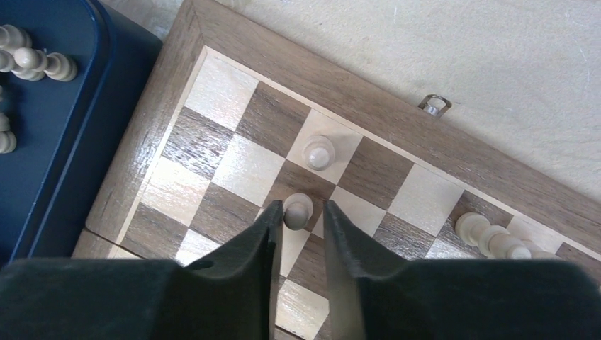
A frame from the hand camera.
With the surface at 480,245 set to zero depth, the surface at 512,34 sits at 3.2 cm.
The camera sees the surface at 72,211 at a depth of 16.0 cm.
The distance between the lens and the surface at 453,23 is 17.6 cm.
Between the surface at 81,98 and the surface at 431,196, the nearer to the camera turns out to be the surface at 81,98.
The surface at 322,118 is at a depth of 16.1 cm.
The direct distance between the surface at 453,23 and the surface at 322,118 works out to 9.7 cm.
